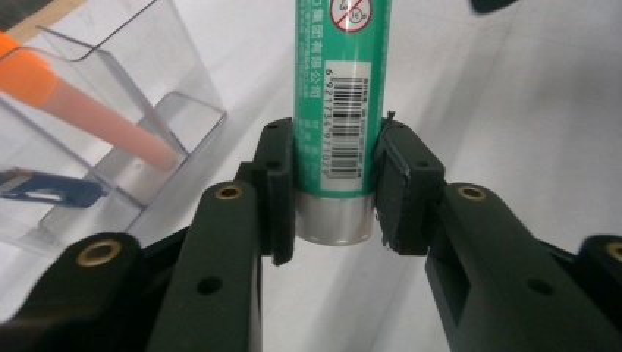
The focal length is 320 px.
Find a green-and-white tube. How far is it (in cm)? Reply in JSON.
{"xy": [342, 25], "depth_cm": 8.3}
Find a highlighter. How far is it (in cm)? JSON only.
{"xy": [31, 84], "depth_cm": 11.6}
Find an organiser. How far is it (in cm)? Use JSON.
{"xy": [138, 71], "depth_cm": 15.0}
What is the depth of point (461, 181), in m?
0.172
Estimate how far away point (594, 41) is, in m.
0.214
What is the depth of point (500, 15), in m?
0.240
